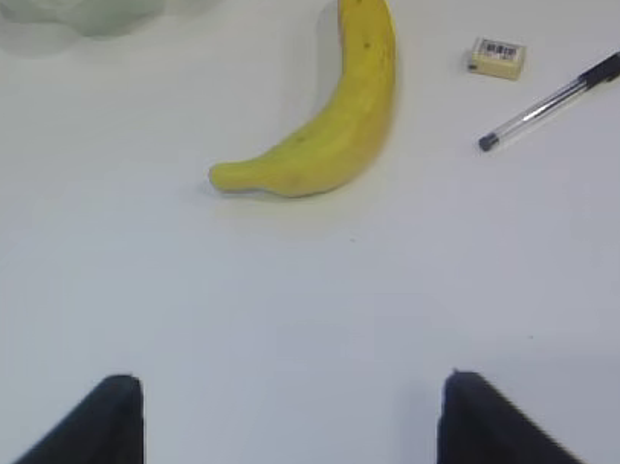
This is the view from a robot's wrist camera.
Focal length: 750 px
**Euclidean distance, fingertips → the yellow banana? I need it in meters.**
I'd put it at 0.323 m.

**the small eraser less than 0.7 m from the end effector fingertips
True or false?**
true

